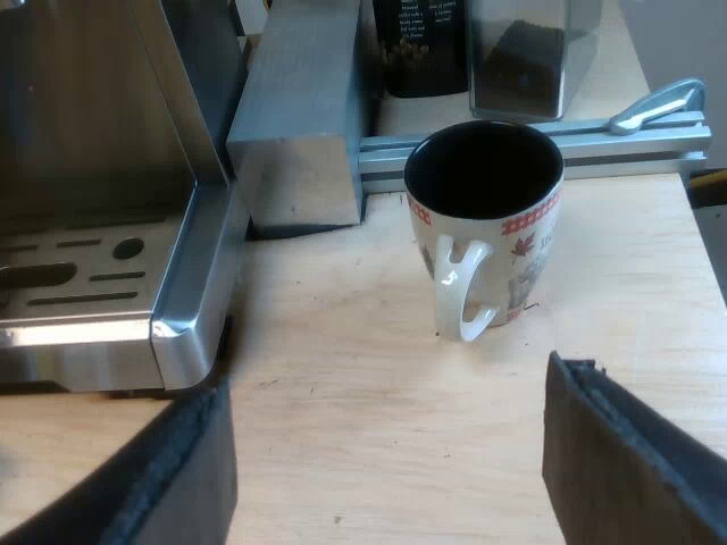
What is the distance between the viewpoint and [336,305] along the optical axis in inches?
17.64

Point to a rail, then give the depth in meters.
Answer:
[625, 144], 0.475 meters

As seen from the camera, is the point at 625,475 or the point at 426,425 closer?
the point at 625,475

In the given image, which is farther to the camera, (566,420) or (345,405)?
(345,405)

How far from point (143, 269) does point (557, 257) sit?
257mm

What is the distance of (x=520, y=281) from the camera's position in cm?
38.0

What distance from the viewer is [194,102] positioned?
422 millimetres

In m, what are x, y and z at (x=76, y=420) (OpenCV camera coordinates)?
(-0.175, 0.080, 0.413)

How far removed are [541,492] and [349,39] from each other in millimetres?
355

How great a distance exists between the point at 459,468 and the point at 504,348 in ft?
0.270

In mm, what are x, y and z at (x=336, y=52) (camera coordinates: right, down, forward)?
(-27, -171, 512)

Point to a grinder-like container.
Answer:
[519,56]

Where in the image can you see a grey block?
[298,114]

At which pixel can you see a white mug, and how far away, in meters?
(486, 220), 0.335 meters

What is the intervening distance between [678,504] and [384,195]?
1.485 ft

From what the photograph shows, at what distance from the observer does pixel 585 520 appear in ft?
0.340

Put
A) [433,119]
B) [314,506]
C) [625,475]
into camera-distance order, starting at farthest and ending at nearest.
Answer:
1. [433,119]
2. [314,506]
3. [625,475]

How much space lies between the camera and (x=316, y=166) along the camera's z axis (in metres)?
0.459

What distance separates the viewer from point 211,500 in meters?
0.103

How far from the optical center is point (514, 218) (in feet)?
1.099

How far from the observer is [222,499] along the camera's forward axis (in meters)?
0.109
